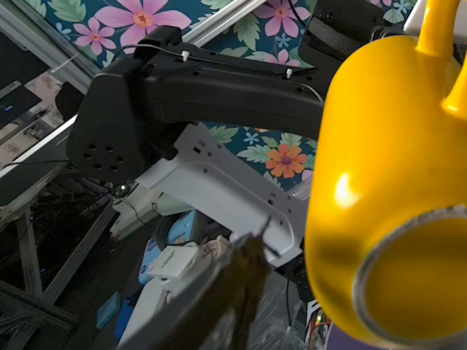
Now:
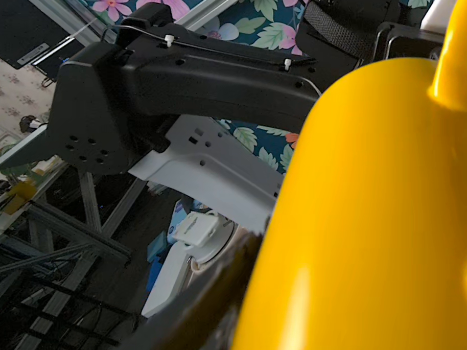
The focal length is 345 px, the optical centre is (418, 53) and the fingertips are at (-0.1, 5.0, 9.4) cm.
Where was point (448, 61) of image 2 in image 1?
[427, 28]
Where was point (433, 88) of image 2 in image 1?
[418, 46]
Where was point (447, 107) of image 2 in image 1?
[427, 54]
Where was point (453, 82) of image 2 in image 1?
[430, 41]
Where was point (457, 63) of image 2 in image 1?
[432, 29]
